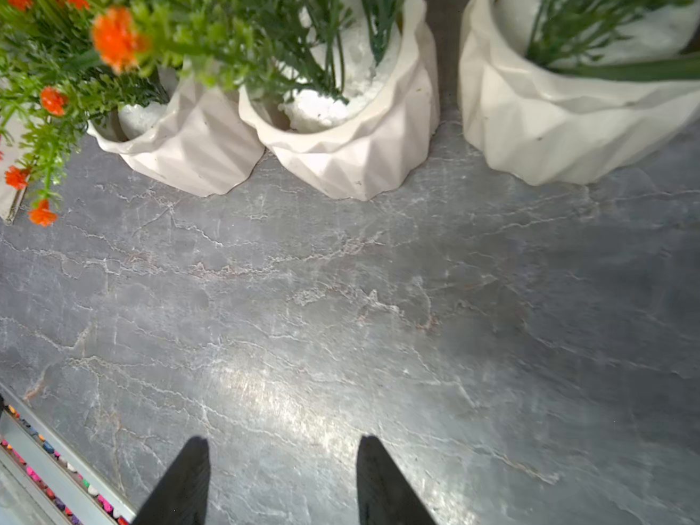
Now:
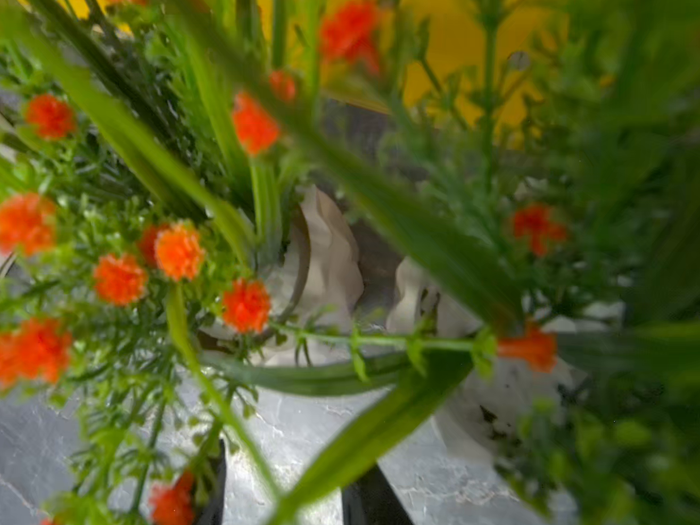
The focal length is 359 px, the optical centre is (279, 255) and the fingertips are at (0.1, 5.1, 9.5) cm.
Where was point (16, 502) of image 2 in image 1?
[48, 346]
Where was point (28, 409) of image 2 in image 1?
[50, 279]
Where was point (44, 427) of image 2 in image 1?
[62, 290]
